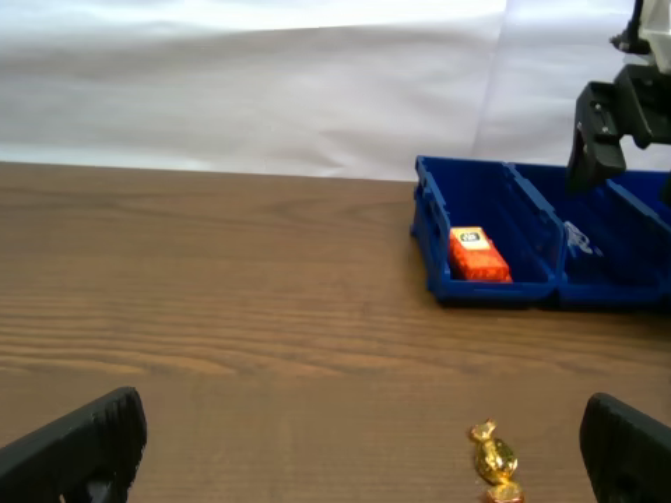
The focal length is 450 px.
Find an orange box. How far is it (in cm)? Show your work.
Location: (477, 260)
Opposite edges: (449, 254), (499, 254)
Apparent size = 499 − 449 = 50 px
Real size ≈ 4.3 cm
Depth = focal length × real size / apparent size = 450 × 4.3 / 50 = 38.7 cm
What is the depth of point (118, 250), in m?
0.433
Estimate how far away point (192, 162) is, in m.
0.594
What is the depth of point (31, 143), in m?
0.571
